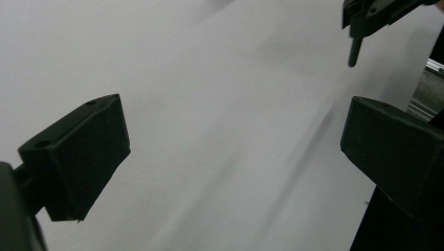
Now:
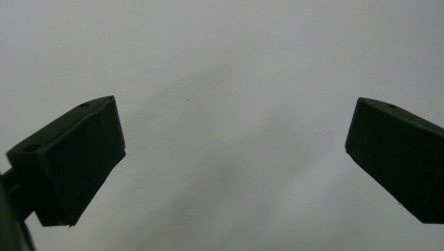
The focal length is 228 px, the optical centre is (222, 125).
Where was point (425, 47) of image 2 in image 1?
[280, 133]
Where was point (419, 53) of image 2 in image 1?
[276, 140]
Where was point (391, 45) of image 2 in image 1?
[253, 134]
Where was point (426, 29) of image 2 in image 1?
[280, 115]
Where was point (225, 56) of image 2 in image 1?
hidden
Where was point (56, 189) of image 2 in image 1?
on the gripper
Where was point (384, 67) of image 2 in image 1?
[248, 159]
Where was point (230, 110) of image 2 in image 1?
[95, 241]
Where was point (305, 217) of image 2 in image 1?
out of view
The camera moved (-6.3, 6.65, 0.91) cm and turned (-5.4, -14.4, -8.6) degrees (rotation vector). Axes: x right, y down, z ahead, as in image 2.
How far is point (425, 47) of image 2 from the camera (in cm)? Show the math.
In image 1: (280, 133)
Lens distortion: small
With the camera's turn undone = (280, 133) rotated by (5.4, 14.4, 8.6) degrees = (346, 125)
Shift in x = 346 - 425 = -79 px
Pixels from centre = 346 - 222 = 124 px
Depth = (focal length · move right - pixels from centre · move ahead) / shift = (228 · (-6.3) - 124 · 0.91) / (-79) = (-1436.4 - 112.84) / (-79) = -1549.24 / (-79) = 19.6 cm
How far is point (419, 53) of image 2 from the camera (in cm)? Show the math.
In image 1: (276, 140)
Lens distortion: small
With the camera's turn undone = (276, 140) rotated by (5.4, 14.4, 8.6) degrees = (340, 132)
Shift in x = 340 - 419 = -79 px
Pixels from centre = 340 - 222 = 118 px
Depth = (focal length · move right - pixels from centre · move ahead) / shift = (228 · (-6.3) - 118 · 0.91) / (-79) = (-1436.4 - 107.38) / (-79) = -1543.78 / (-79) = 19.5 cm
